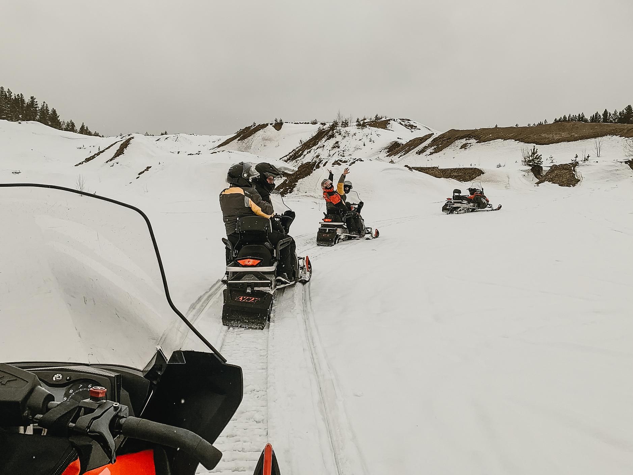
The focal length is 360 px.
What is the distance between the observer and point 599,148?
70.9ft

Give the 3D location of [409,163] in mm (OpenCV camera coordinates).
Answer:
(6836, -5413, 26500)

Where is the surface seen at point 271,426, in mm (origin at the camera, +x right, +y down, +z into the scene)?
(-304, 1257, 2388)

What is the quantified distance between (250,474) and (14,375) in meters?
1.62

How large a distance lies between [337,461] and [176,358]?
132 centimetres

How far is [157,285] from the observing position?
1580 mm

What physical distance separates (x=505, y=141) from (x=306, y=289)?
1036 inches

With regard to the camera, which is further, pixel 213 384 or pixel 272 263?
pixel 272 263

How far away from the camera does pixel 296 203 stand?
15.8 m

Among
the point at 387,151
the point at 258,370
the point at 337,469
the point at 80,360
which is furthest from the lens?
the point at 387,151

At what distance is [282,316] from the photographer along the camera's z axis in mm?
4260

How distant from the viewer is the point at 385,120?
41573 millimetres

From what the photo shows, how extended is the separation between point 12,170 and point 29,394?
78.9 feet

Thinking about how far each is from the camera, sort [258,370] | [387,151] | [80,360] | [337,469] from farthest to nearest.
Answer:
[387,151] → [258,370] → [337,469] → [80,360]

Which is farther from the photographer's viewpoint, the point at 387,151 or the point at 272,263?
the point at 387,151

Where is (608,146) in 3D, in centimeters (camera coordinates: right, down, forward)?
(1767, -553, 2197)

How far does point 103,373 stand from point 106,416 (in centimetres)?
64

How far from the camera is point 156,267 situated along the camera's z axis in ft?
5.26

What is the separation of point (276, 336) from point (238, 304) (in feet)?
1.92

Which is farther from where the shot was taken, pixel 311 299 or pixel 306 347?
pixel 311 299

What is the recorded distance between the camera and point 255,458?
6.96 feet

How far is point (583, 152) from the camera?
22188mm

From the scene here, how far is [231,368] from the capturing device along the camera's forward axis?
4.56ft
